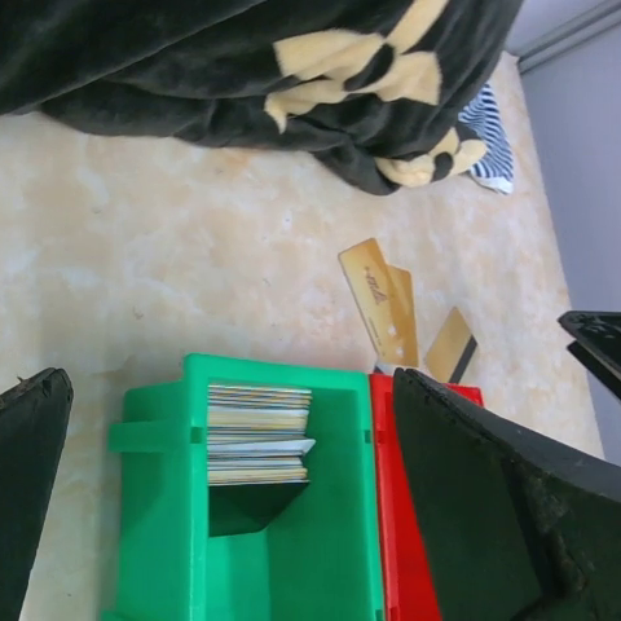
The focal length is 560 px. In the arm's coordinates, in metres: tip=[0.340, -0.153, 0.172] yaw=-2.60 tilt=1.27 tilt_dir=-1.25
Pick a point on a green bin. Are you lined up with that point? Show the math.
Green bin: pixel (294, 572)
Going straight down, the gripper lands at: (39, 433)
Offset right in the image: about 0.151 m
Offset up in the image: about -0.070 m
Image right, in the arm's axes = (cos(yaw), sin(yaw)) = (cos(-2.60), sin(-2.60)) = (-0.857, -0.516)
Image up, in the arm's axes = (-sin(yaw), cos(yaw)) = (0.516, -0.857)
Move = offset right * image right + offset up * image up = 0.151 * (-0.857, -0.516) + (-0.070) * (0.516, -0.857) = (-0.166, -0.018) m
Goal = tip + move = (0.340, -0.153) + (-0.166, -0.018) = (0.174, -0.171) m
Length of the move = sqrt((-0.166)^2 + (-0.018)^2) = 0.167 m
Lined up (within 0.02 m)? 0.167 >= 0.02, so no
